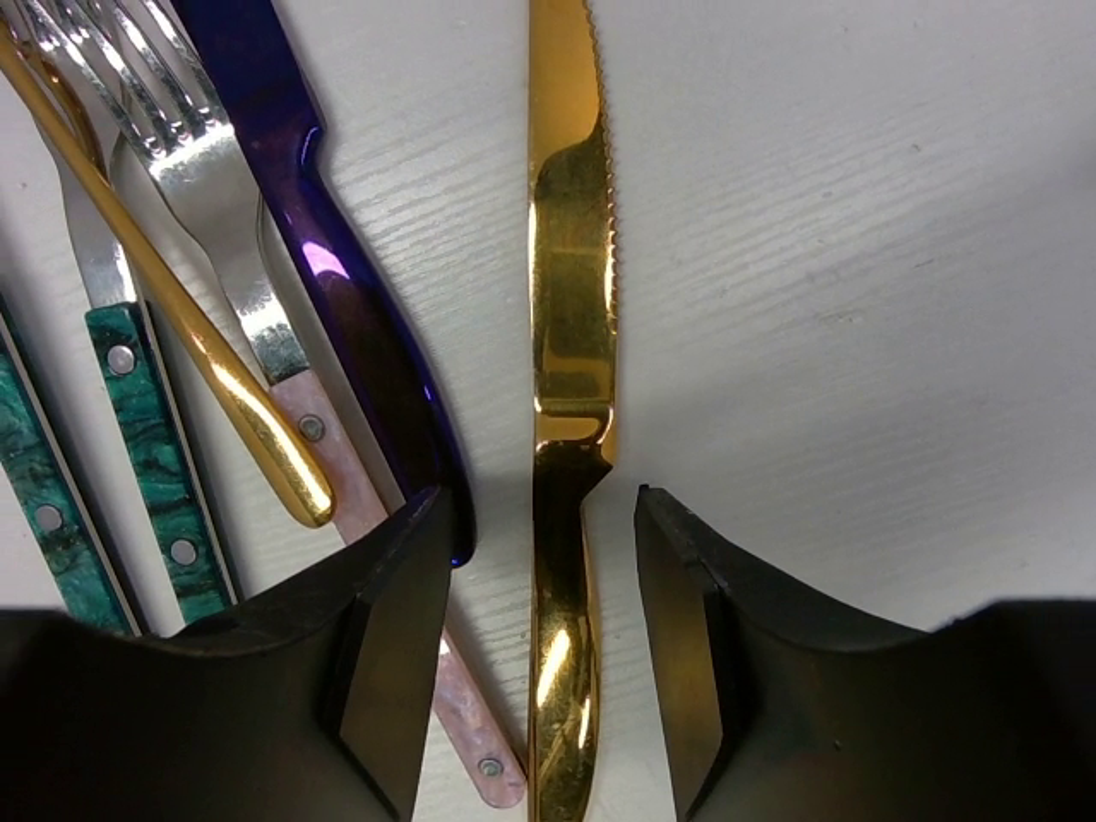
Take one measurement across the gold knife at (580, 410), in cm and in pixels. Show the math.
True span ≈ 1.7 cm
Edges: (535, 410), (613, 410)
Span in the image = 613 - 535 = 78 px
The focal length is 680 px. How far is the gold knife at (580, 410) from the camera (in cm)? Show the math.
Distance = focal length × true span / span in the image = 680 × 1.7 / 78 = 14.8 cm
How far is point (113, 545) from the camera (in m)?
0.16
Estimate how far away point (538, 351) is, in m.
0.15
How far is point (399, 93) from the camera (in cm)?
14.4
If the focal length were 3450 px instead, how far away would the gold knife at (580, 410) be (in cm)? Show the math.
Distance = focal length × true span / span in the image = 3450 × 1.7 / 78 = 75.2 cm
